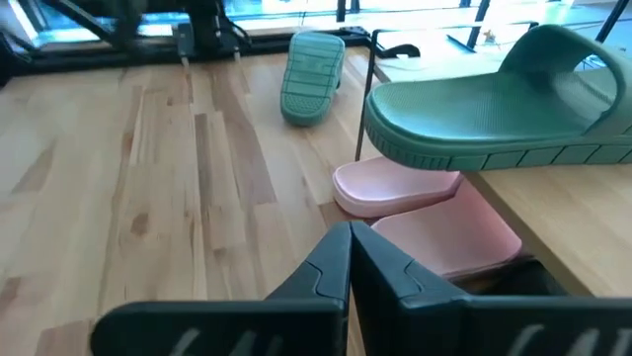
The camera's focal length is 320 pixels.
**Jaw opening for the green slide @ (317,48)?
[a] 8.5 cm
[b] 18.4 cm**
[a]

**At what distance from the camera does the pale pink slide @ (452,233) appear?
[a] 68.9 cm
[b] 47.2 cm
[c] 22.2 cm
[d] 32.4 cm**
[d]

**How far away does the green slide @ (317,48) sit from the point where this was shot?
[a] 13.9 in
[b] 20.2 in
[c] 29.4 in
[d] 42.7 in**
[b]

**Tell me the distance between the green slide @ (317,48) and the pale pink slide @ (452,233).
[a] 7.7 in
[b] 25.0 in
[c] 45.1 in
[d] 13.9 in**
[d]

